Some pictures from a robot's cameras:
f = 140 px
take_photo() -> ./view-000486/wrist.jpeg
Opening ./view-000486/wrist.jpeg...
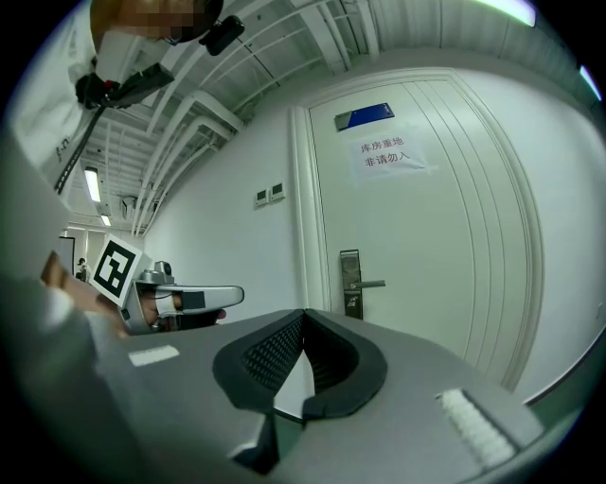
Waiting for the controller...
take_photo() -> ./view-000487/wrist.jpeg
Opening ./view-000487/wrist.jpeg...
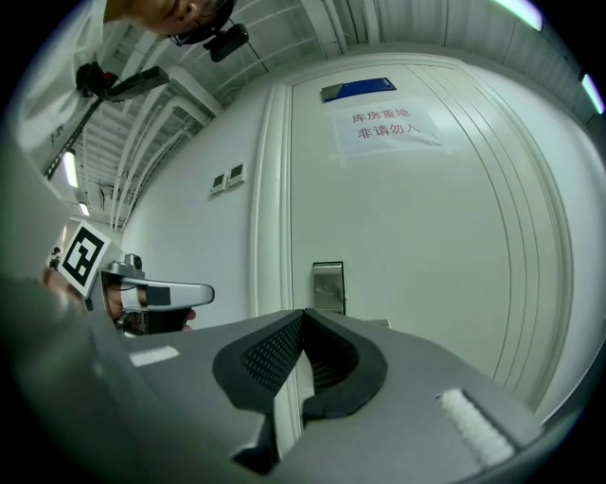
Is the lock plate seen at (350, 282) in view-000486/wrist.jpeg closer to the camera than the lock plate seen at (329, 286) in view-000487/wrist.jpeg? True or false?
False.
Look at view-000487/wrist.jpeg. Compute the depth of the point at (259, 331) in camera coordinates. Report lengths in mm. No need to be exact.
70
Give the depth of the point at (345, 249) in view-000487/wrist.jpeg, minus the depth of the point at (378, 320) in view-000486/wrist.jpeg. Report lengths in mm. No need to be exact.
-156
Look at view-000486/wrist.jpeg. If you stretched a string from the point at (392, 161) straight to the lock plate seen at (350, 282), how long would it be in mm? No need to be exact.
506
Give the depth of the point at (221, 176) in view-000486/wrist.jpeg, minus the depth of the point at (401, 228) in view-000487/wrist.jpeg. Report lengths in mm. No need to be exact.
743
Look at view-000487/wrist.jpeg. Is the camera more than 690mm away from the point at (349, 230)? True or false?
False.
